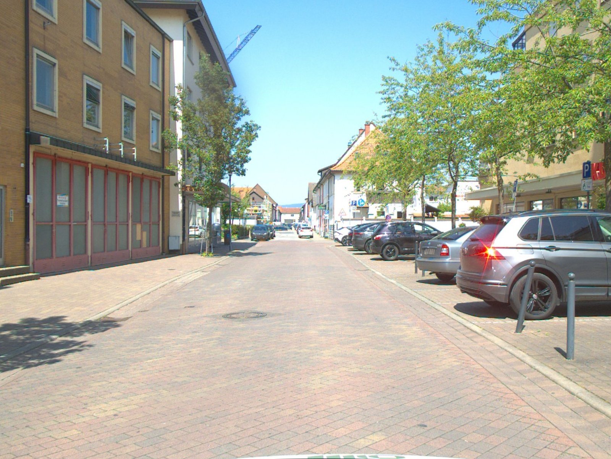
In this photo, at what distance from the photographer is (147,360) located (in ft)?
24.1

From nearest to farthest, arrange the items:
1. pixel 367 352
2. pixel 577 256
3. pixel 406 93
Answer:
pixel 367 352 < pixel 577 256 < pixel 406 93

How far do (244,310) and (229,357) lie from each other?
426 cm

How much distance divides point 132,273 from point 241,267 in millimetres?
5387

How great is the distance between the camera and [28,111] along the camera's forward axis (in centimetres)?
1763

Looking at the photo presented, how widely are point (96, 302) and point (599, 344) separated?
9.60 m

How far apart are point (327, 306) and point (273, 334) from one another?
3013 mm

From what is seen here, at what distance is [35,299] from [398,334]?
8455mm

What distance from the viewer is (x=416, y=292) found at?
14.1m

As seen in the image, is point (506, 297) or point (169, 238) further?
point (169, 238)

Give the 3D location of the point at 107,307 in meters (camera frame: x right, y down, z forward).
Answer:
(-3.89, 1.46, 12.28)

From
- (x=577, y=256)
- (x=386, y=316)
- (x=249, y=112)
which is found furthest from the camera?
(x=249, y=112)

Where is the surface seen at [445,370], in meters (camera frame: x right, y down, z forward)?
(1.48, 1.41, 6.46)

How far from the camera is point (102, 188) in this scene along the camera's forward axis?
2269 centimetres

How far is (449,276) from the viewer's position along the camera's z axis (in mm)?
16681

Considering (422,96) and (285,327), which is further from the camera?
(422,96)

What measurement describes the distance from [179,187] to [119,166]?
6.58 m

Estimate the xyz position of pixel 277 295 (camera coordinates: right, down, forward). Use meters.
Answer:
(-0.62, 1.38, 13.52)

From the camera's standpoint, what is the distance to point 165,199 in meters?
29.8

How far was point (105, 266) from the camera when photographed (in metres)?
22.9

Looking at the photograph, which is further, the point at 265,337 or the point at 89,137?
the point at 89,137

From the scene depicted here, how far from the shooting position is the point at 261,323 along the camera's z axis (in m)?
10.0

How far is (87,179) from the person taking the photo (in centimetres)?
2148
